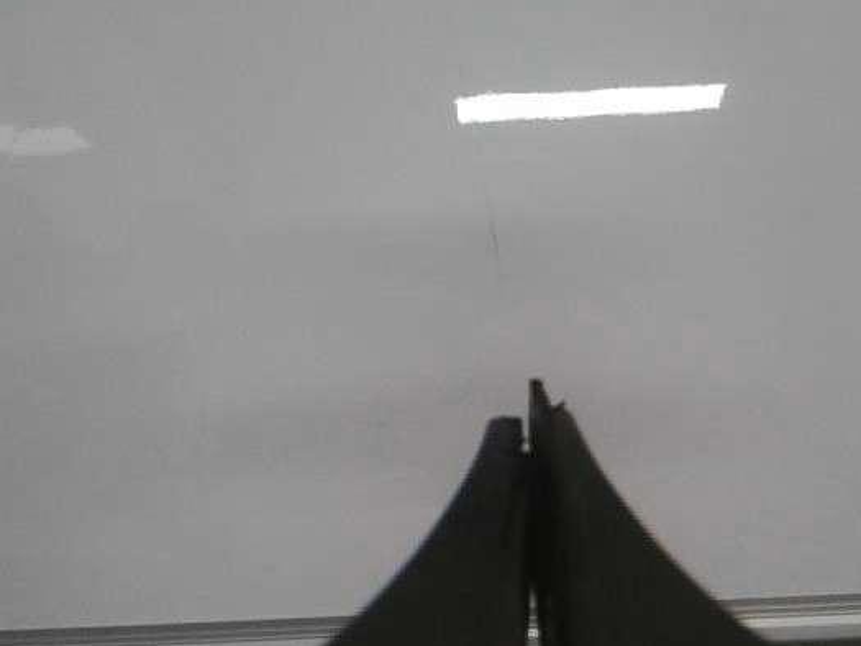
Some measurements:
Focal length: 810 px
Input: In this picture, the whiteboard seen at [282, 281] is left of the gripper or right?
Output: left
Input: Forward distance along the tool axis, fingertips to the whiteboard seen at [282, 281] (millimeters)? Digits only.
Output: 184
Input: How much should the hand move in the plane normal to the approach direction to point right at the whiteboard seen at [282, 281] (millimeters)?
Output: left by 94, down by 46
